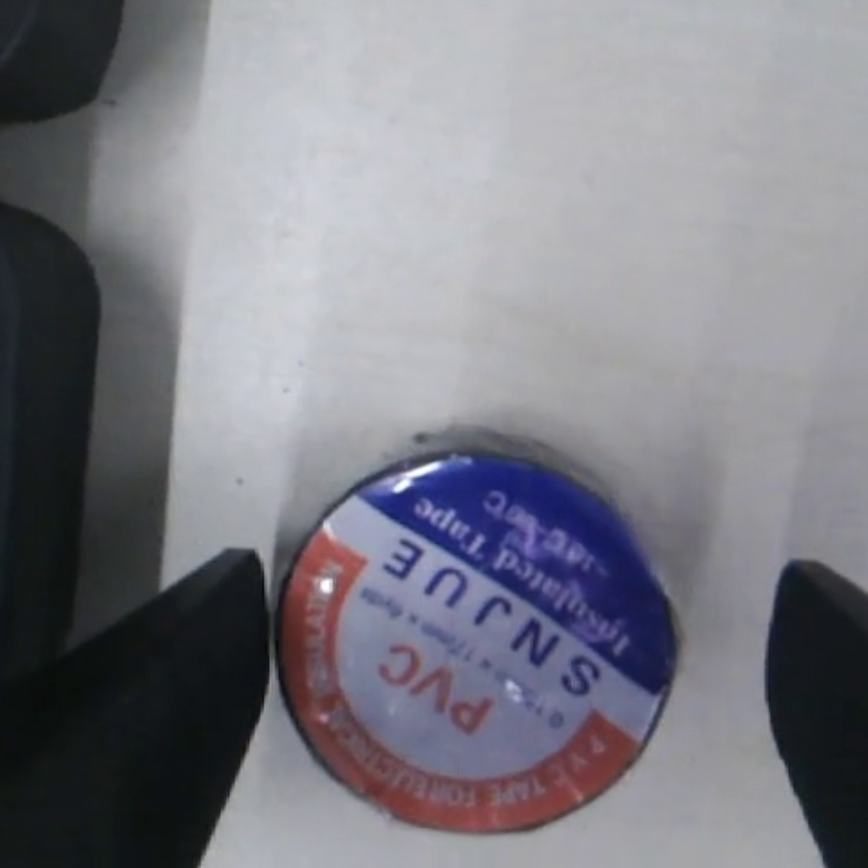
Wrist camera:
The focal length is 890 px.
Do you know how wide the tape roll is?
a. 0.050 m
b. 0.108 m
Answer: a
